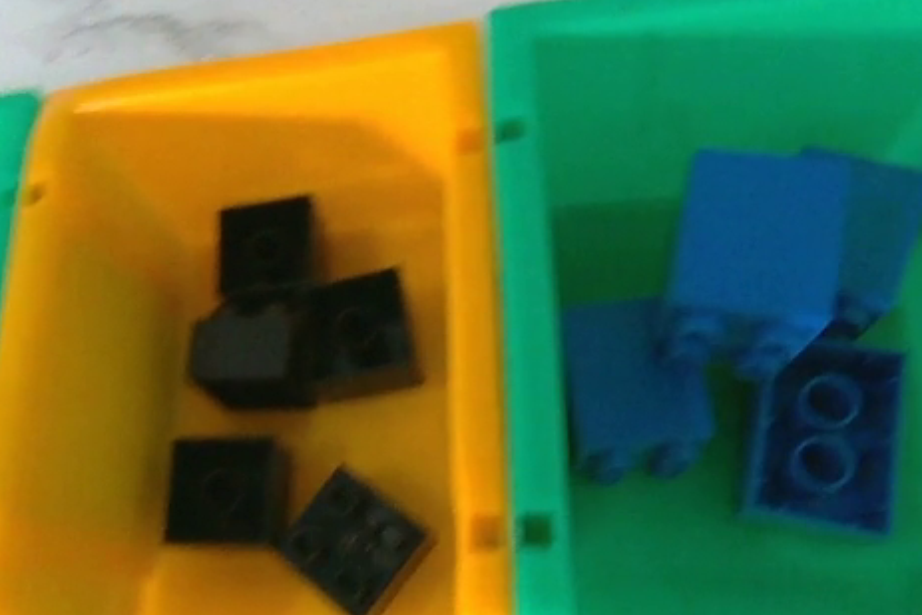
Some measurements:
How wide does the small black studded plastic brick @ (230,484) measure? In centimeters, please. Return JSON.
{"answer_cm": 3.3}
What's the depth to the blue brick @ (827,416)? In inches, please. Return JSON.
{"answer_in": 7.7}
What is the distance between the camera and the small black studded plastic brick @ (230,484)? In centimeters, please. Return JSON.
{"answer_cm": 22.2}
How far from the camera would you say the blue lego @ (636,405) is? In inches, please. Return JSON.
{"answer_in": 7.6}
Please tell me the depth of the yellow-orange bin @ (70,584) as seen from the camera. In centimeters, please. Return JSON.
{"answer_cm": 19.8}
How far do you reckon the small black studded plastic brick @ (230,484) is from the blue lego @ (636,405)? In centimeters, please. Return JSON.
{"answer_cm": 11.1}
